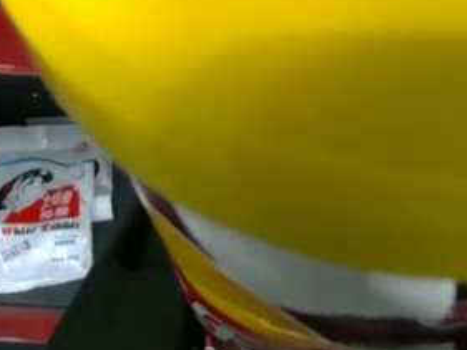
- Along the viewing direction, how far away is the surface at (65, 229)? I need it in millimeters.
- It's 674mm away.
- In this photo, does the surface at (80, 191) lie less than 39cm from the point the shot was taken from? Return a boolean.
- False
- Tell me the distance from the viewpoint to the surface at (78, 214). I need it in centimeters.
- About 68.1cm from the camera.
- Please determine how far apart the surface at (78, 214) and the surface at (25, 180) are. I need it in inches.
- That's roughly 3.3in.
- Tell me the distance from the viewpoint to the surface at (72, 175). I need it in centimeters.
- I'd say 70.2cm.
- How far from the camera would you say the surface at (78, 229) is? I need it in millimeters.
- That's 676mm.
